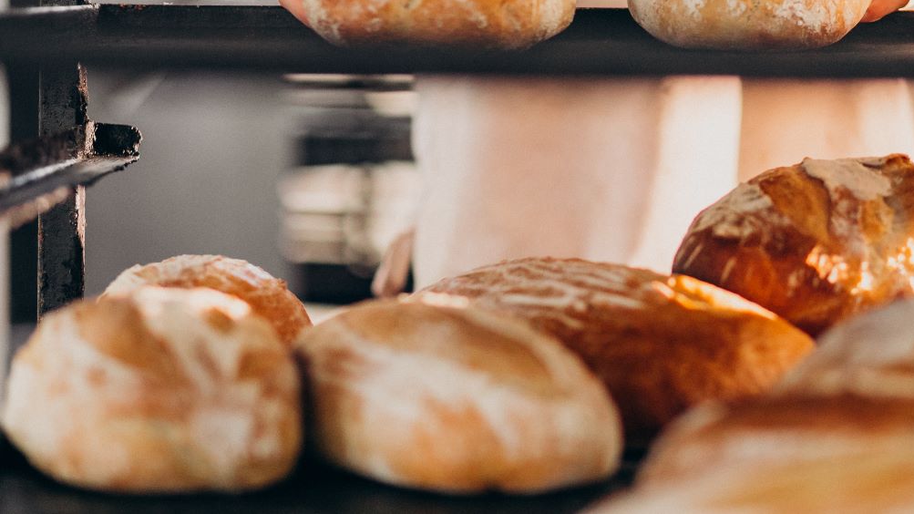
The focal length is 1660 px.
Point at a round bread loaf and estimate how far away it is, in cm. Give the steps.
Pixel: (641, 332)
Edge pixels: (430, 286), (784, 371)
Span in pixels = sqrt((784 - 430)^2 + (371 - 286)^2) = 364 px
Real span: about 22.0 cm
Distance = focal length * real span / span in pixels = 1660 * 22.0 / 364 = 100.3 cm
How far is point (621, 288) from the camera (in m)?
1.034
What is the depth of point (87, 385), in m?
0.901
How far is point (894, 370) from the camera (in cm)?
85.2
